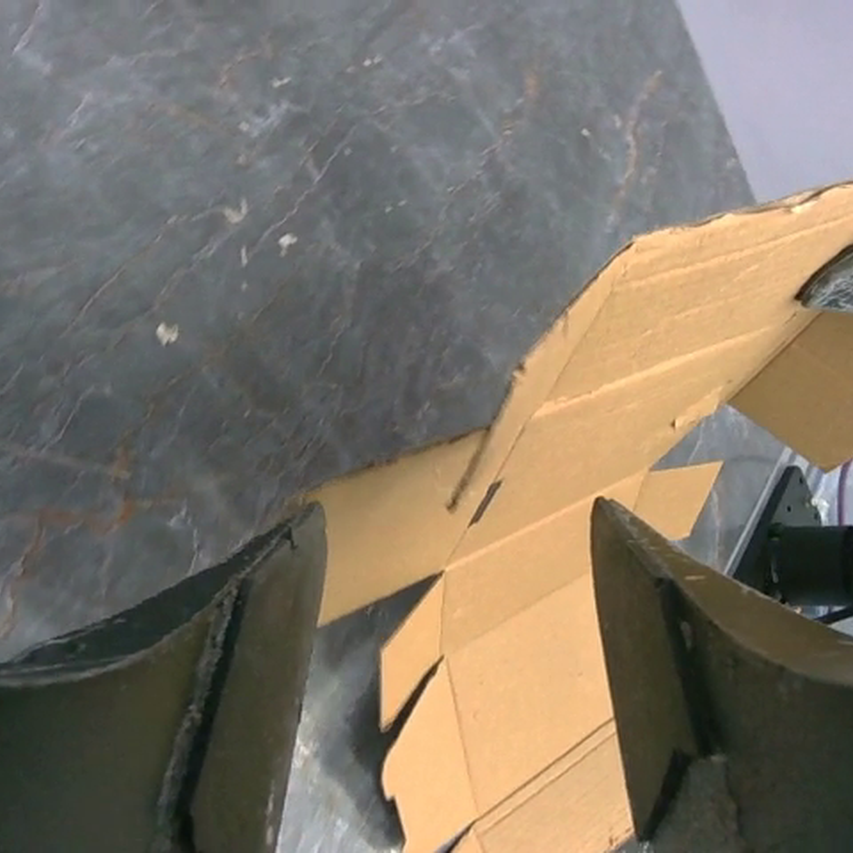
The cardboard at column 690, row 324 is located 8.4cm from the end effector's fingertips.
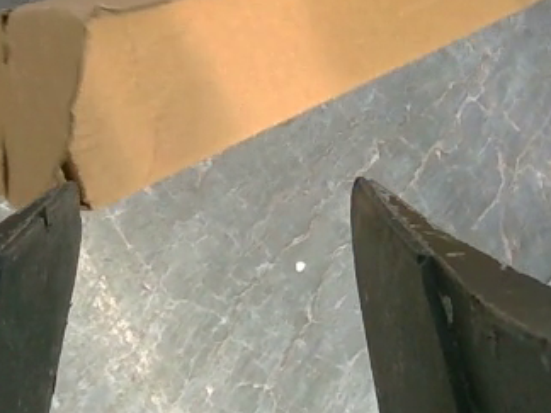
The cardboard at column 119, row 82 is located 5.9cm from the end effector's fingertips.
